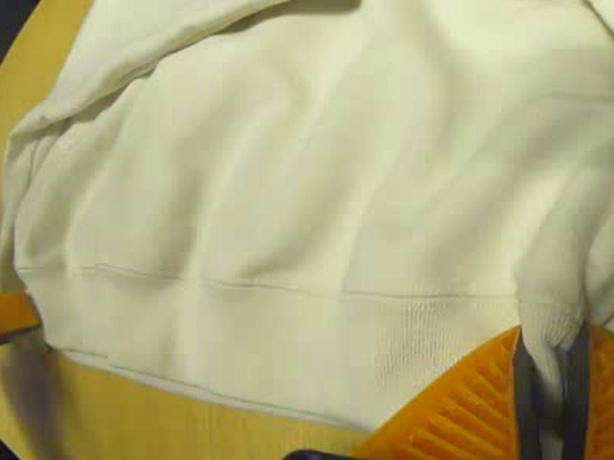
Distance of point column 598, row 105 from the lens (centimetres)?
About 14.1 cm from the camera.
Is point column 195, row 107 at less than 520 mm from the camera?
yes
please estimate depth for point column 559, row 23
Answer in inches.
Point column 559, row 23 sits about 6.3 in away.
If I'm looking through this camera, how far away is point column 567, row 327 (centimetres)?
Maybe 12.5 cm.
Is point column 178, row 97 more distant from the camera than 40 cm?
no
